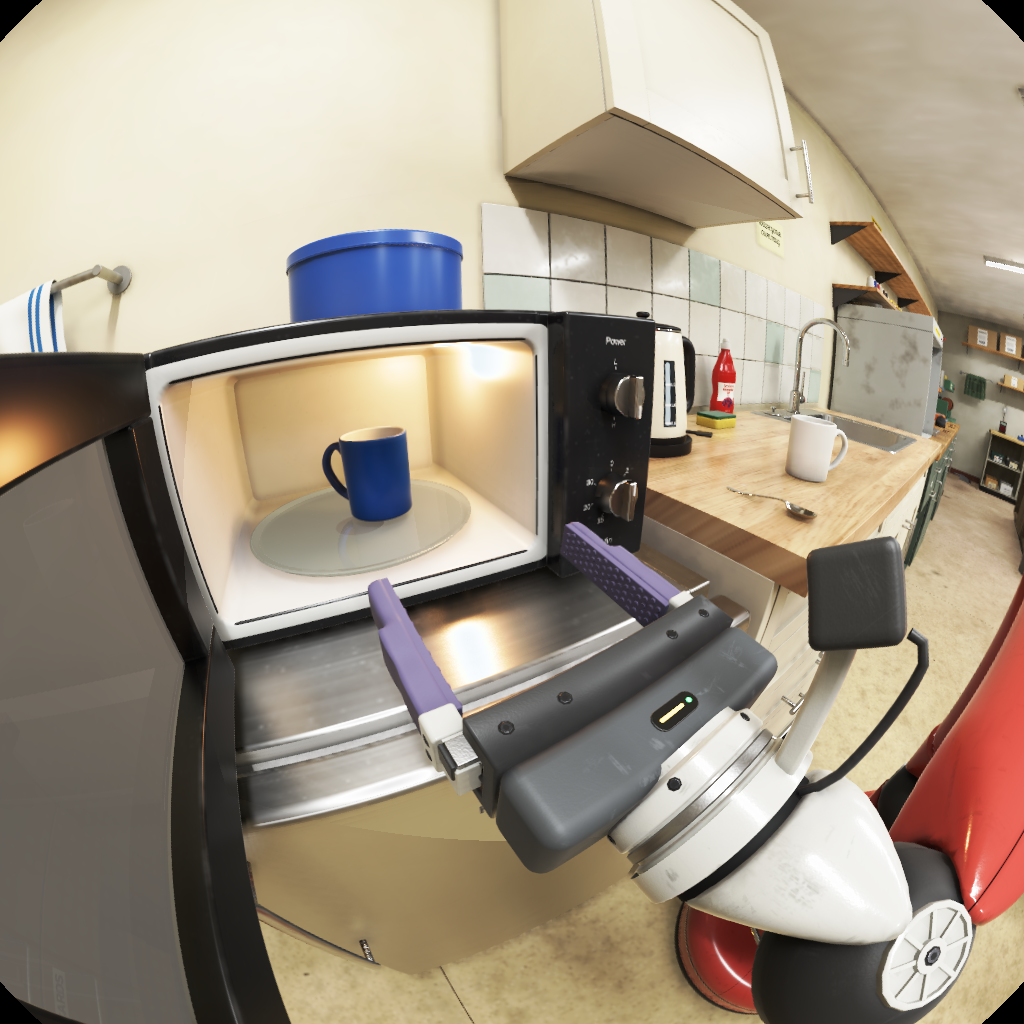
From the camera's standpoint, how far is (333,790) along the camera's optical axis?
0.210 m

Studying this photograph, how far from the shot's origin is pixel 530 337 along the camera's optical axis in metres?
0.342

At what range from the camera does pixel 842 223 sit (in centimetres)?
116.8

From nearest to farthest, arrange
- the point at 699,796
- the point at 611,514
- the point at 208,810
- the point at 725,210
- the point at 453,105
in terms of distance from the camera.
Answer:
the point at 699,796, the point at 208,810, the point at 611,514, the point at 453,105, the point at 725,210

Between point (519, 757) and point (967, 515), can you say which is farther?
point (967, 515)

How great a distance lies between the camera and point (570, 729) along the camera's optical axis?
4.23 inches

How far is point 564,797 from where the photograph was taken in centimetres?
8.8

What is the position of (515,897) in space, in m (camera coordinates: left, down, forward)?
(-0.005, 0.537, 0.409)

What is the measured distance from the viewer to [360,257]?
0.311 meters

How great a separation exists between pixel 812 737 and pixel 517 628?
305 mm

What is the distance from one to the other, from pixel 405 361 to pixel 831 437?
664mm

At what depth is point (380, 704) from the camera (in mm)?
281

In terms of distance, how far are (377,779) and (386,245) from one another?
42.4 cm

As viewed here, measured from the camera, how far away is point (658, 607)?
17.7 centimetres

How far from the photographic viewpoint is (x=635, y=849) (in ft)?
0.298

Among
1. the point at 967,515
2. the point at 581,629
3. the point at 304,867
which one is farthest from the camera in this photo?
the point at 967,515

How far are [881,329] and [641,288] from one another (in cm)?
141.3

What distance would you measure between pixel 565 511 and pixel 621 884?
960mm

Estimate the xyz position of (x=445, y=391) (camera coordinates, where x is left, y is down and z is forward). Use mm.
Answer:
(93, -169, 567)

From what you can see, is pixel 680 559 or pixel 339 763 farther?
pixel 680 559

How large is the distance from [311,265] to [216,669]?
1.162 feet

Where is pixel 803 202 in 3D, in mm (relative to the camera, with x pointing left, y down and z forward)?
(-1204, -1278, 1092)

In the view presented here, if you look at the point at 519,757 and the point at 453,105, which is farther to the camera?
the point at 453,105
